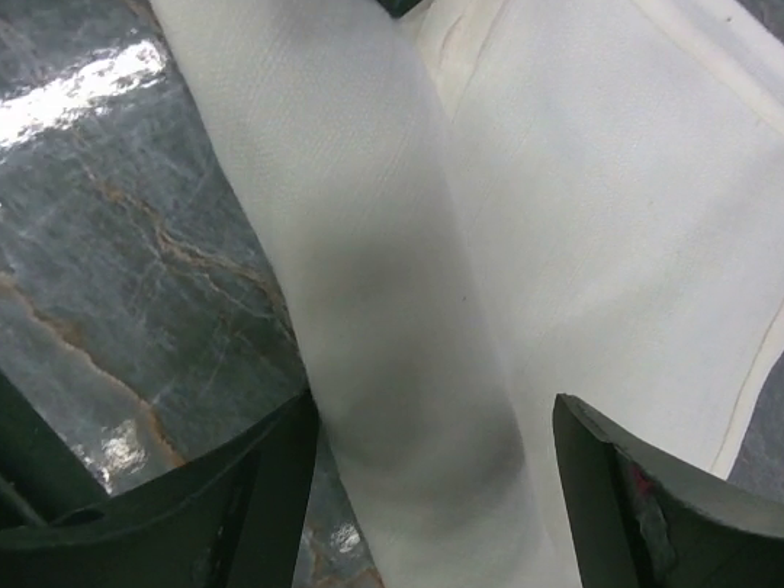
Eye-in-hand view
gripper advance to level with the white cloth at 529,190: 6 cm
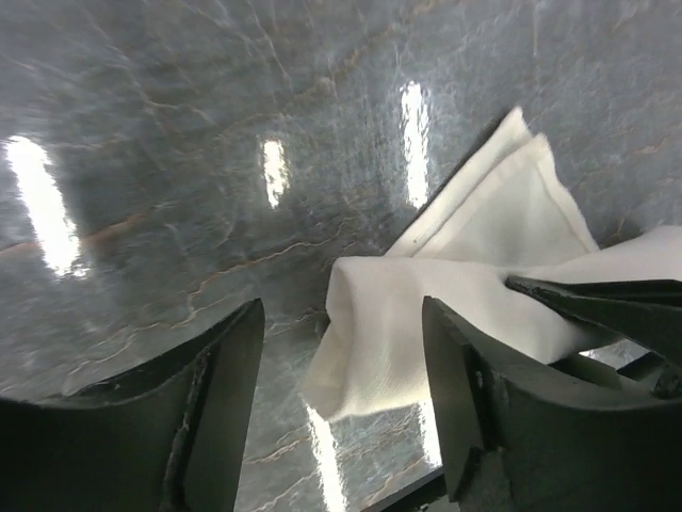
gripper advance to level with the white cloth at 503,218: 7 cm
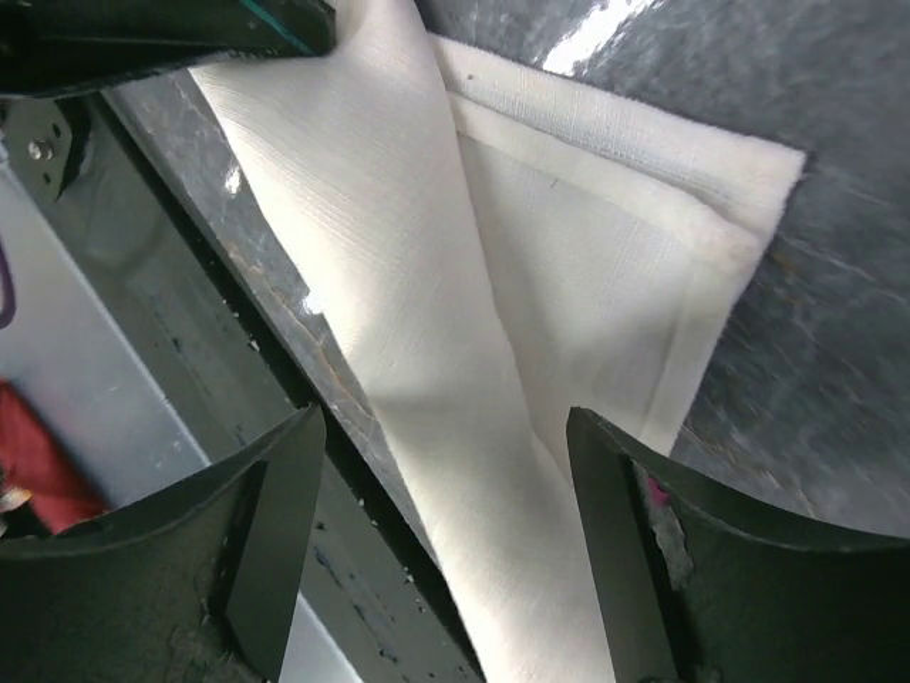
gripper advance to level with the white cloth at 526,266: 4 cm
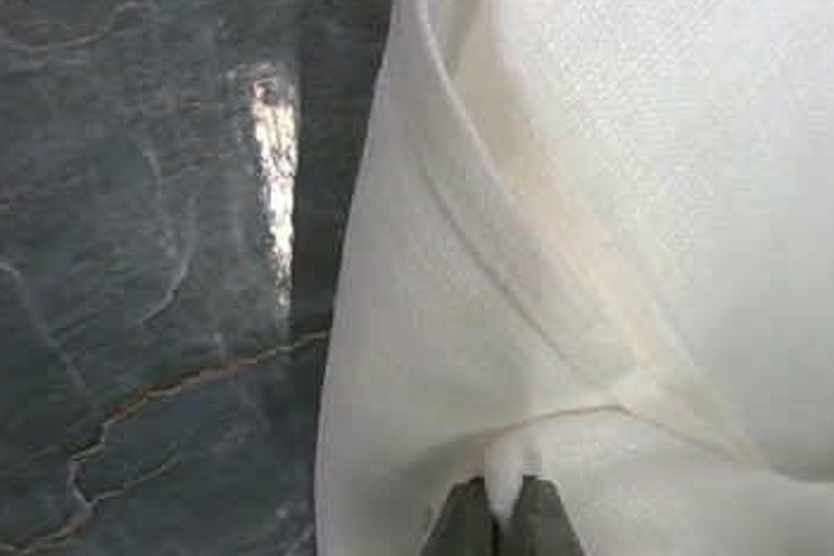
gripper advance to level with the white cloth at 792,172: 6 cm
